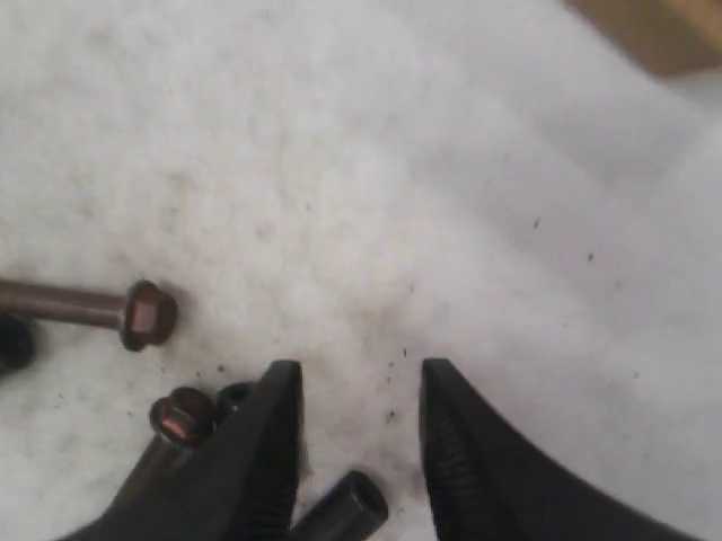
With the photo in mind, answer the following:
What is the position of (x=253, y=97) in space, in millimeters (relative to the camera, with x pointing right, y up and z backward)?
(-31, 43, -160)

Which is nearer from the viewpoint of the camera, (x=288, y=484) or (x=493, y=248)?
(x=288, y=484)

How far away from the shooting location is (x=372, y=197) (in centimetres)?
16.4

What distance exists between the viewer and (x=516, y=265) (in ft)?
0.543

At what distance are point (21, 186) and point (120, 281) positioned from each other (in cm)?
4.0

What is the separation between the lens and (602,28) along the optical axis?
146 millimetres

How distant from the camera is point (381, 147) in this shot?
0.161m

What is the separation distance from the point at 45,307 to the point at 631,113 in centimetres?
17.8

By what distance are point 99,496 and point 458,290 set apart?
136mm

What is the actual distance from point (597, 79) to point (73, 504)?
0.690ft

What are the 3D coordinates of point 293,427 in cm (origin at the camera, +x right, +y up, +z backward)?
(-1.3, -3.4, -10.4)

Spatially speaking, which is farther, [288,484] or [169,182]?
[169,182]

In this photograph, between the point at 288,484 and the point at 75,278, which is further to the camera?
the point at 75,278

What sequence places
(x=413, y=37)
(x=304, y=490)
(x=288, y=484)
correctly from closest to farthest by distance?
(x=288, y=484) → (x=413, y=37) → (x=304, y=490)

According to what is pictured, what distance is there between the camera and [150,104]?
0.162m

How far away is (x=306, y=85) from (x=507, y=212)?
0.227 feet

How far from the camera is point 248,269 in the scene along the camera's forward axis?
17.0 cm

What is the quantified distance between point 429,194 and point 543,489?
10.3 cm

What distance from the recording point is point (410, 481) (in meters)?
0.178

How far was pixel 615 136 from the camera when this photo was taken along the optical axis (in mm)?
158

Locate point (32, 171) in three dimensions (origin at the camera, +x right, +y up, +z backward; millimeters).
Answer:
(-99, 22, -167)

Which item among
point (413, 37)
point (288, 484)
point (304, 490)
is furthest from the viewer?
point (304, 490)

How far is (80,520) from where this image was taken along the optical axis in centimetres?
18.6
